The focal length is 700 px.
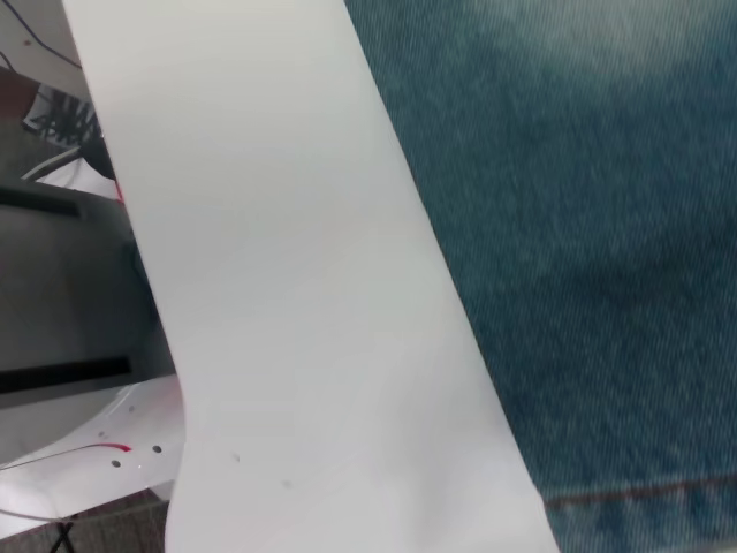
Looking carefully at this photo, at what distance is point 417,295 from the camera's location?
0.206 metres

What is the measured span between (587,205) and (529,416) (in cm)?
6.1

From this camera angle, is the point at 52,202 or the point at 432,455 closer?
the point at 432,455

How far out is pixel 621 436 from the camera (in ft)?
0.625

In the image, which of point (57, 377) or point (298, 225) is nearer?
point (298, 225)

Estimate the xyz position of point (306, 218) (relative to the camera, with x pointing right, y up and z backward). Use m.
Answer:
(-0.022, 0.019, -0.216)

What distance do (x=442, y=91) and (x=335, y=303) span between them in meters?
0.070

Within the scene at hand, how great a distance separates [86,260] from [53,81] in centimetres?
23.7

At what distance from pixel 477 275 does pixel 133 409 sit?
561mm

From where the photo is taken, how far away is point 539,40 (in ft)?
0.644

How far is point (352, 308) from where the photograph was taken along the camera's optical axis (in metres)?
0.212

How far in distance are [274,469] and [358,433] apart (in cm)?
3.0

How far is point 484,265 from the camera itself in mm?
200

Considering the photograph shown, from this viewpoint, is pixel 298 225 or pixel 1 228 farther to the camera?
pixel 1 228

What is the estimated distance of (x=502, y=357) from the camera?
0.654ft

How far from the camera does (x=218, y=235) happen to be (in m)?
0.224

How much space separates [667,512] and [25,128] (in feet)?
3.116

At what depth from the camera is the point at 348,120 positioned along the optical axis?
21.3 cm

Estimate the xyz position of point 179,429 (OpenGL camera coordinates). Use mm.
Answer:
(-193, -148, -686)

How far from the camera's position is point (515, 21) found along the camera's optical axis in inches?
7.80

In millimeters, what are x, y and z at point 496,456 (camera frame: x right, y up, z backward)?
(34, -51, -199)
